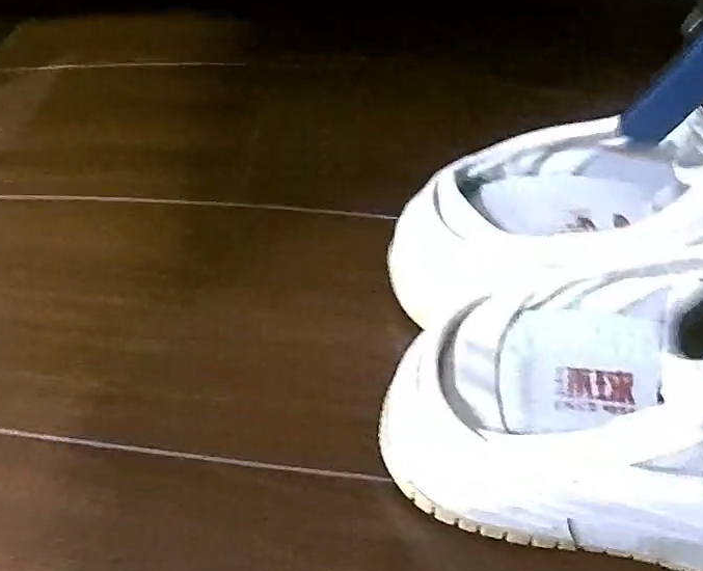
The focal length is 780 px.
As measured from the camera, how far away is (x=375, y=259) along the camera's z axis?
0.33 metres

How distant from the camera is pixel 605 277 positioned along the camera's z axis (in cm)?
24.5

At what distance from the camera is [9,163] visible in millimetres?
379

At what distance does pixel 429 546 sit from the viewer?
0.24 metres

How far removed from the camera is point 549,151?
0.29 meters

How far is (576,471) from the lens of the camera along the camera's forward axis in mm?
203

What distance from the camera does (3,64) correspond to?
1.479 feet

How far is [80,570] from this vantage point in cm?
23.4
